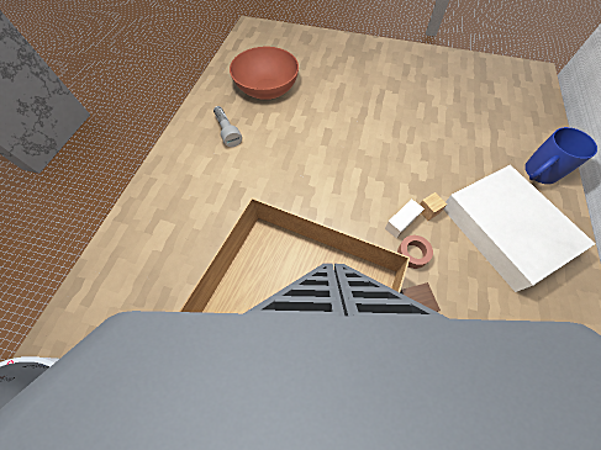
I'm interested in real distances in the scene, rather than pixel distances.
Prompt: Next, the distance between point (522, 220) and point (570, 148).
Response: 0.206 metres.

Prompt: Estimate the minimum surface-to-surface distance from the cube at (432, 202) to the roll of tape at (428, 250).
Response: 0.047 metres.

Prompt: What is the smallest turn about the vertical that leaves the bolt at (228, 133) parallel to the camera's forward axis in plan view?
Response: 22°.

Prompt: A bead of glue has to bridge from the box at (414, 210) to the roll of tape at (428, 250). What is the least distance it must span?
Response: 0.011 metres.

